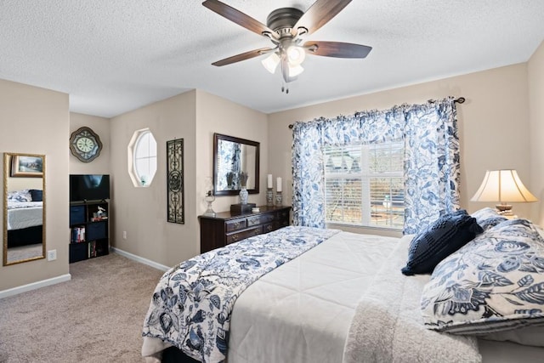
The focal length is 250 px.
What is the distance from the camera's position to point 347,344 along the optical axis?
929mm

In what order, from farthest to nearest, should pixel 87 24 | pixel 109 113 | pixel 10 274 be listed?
pixel 109 113 → pixel 10 274 → pixel 87 24

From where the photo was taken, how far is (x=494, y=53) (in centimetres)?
247

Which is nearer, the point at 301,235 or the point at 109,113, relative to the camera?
the point at 301,235

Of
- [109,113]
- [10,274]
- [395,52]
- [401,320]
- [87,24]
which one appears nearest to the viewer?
[401,320]

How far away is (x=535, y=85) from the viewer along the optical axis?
245cm

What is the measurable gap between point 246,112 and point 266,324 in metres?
3.48

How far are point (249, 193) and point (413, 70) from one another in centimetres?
275

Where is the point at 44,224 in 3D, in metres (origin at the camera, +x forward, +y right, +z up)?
(3.23, -2.89, -0.55)

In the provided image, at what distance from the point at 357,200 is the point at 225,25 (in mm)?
2761

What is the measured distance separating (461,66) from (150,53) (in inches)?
127

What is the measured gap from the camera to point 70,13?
183cm

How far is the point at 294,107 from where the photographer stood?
4203 mm

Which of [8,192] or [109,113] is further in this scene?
[109,113]

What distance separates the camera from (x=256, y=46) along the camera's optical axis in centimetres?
232

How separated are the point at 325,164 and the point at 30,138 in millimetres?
3906

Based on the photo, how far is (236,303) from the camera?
4.09 feet

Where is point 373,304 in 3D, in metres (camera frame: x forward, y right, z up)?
(1.01, 0.40, -0.49)

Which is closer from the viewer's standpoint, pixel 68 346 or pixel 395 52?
pixel 68 346

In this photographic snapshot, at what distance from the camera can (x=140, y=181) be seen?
4.35 metres

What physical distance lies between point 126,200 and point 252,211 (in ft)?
7.76

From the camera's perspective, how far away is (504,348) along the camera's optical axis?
857 millimetres

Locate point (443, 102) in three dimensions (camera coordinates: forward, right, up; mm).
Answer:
(2945, 1988, 918)
